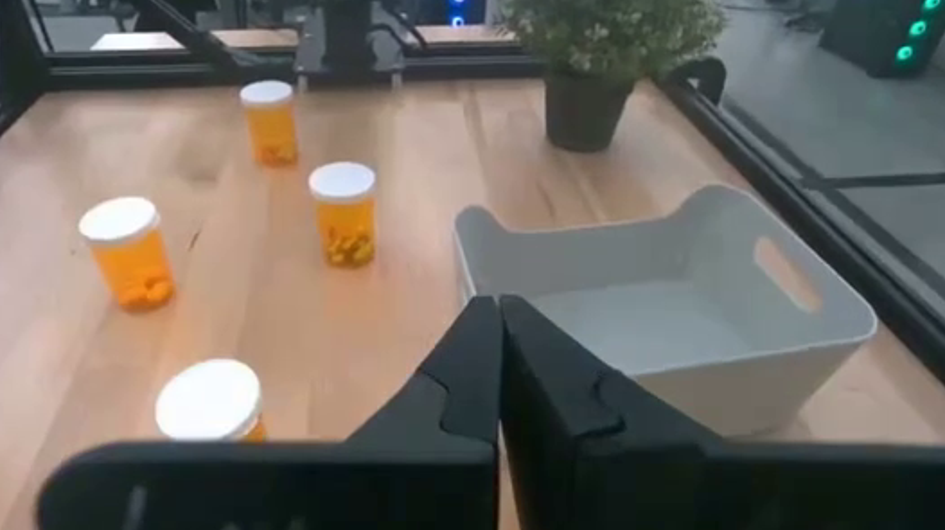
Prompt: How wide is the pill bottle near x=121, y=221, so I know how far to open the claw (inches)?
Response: Maybe 1.6 inches.

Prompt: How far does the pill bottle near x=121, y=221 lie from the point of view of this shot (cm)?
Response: Close to 36.3 centimetres.

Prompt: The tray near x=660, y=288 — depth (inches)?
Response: 16.1 inches.

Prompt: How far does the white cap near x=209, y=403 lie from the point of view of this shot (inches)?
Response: Estimated at 10.1 inches.

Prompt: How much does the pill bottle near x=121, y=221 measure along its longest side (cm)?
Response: I'd say 7.5 centimetres.

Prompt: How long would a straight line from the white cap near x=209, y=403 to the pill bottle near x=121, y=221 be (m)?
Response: Straight line: 0.166 metres.

